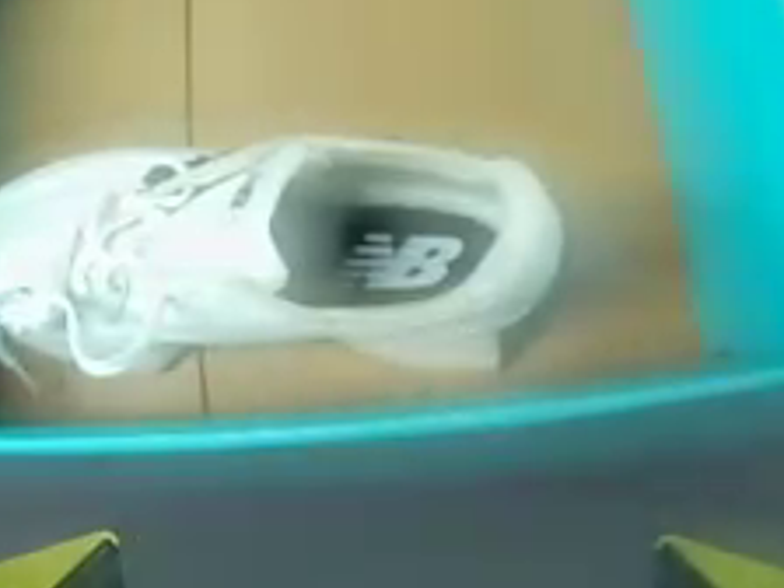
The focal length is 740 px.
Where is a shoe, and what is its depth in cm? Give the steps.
Position in the image: (113, 264)
Edges: (255, 149), (258, 341)
Size in pixels = sqrt((258 - 255)**2 + (341 - 149)**2) = 192 px
True size ~ 7.1 cm
Depth = focal length * true size / size in pixels = 740 * 7.1 / 192 = 27.4 cm
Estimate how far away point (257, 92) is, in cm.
38.7
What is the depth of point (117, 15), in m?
0.393
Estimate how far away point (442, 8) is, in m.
0.391
